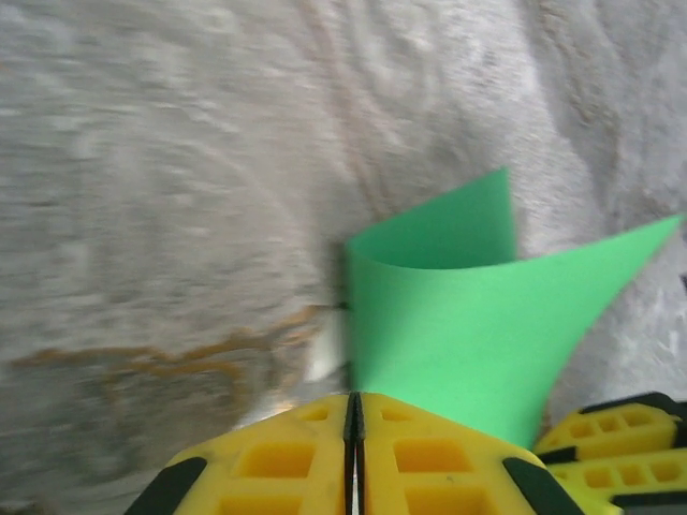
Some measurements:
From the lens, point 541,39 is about 16 centimeters away.
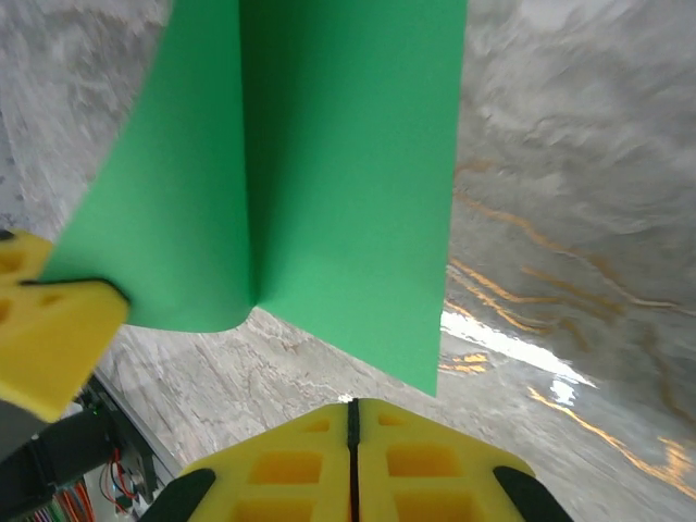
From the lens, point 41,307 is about 11 centimeters away.
